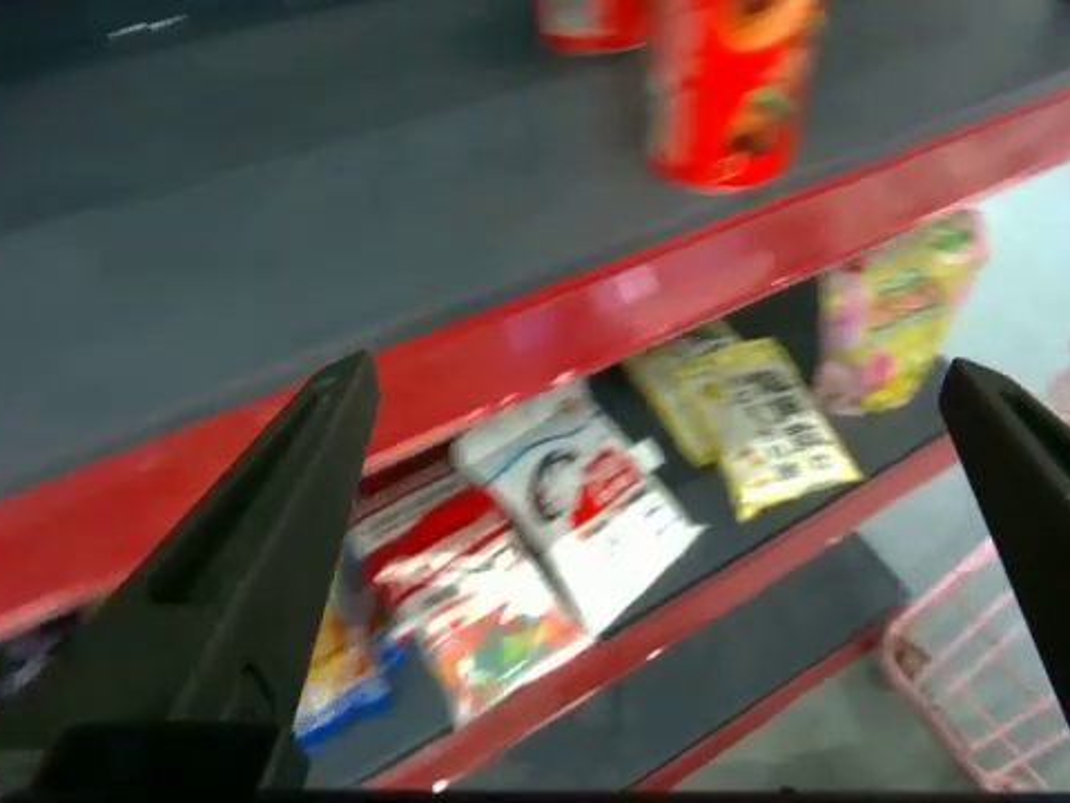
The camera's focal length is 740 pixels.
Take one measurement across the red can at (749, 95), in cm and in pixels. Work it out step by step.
Real size ≈ 6.2 cm
Endpoints: (652, 95), (803, 95)
Size in the image = 803 - 652 = 151 px
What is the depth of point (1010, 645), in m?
1.135
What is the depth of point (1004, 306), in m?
1.683
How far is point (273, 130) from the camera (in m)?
0.364
